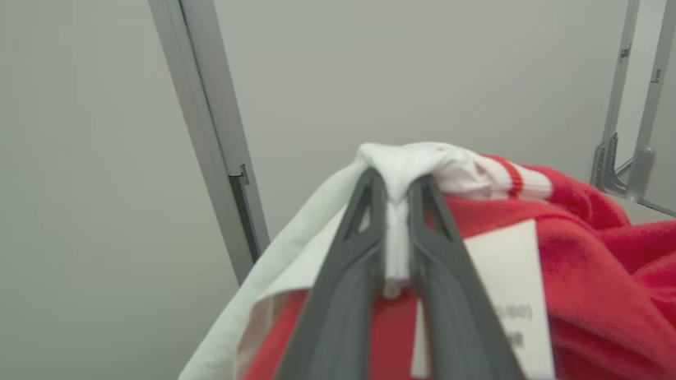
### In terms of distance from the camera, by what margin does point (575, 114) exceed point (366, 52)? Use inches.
Around 13.2 in

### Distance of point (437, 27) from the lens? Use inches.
Around 25.6 in

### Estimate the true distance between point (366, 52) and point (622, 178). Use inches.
Around 38.9 in

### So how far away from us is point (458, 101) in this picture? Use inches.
Around 29.4 in

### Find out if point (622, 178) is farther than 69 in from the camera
No

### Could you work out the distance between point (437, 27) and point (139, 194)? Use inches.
Around 20.1 in

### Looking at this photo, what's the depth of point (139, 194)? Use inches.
Around 21.8 in

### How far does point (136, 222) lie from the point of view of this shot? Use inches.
Around 22.4 in

